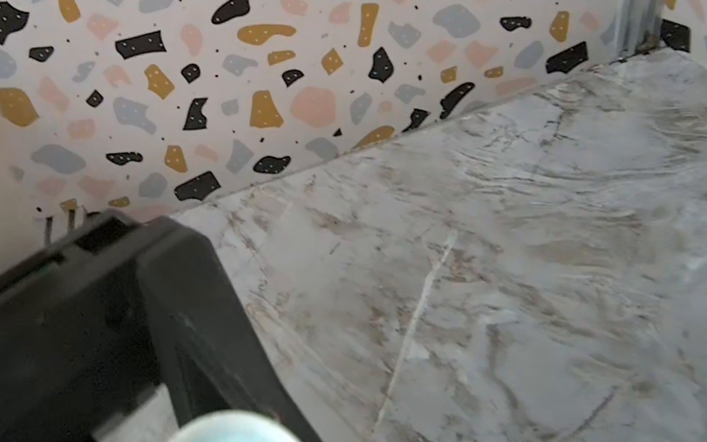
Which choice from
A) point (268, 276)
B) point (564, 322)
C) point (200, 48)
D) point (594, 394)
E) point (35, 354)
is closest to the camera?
point (35, 354)

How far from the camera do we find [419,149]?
692mm

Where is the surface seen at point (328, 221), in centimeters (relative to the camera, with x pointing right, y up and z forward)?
(-3.2, 0.0, 62.4)

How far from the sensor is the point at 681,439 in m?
0.45

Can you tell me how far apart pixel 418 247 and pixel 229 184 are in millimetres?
277

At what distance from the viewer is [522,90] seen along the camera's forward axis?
81.9cm

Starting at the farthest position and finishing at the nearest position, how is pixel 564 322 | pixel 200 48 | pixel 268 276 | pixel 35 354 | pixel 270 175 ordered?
1. pixel 270 175
2. pixel 200 48
3. pixel 268 276
4. pixel 564 322
5. pixel 35 354

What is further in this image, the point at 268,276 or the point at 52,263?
the point at 268,276

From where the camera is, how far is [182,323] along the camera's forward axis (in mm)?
136

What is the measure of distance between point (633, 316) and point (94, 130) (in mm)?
550

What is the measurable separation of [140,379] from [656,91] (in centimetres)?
68.9

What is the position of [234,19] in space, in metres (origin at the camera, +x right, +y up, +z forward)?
(-0.134, 0.210, 0.626)

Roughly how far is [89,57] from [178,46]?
0.324 ft

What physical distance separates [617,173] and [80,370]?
589 mm

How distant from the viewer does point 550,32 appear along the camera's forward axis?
78.2 cm

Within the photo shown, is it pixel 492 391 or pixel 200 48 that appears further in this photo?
pixel 200 48

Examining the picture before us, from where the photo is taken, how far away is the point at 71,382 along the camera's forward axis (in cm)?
14.4

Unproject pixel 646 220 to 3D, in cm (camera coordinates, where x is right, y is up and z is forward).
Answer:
(24.9, 0.5, 58.8)

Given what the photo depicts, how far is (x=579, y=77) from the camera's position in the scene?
75.3 centimetres

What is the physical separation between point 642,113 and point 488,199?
20.0cm

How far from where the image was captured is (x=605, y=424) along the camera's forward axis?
1.523 ft

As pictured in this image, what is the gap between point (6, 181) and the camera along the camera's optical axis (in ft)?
0.36

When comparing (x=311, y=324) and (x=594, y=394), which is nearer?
(x=594, y=394)
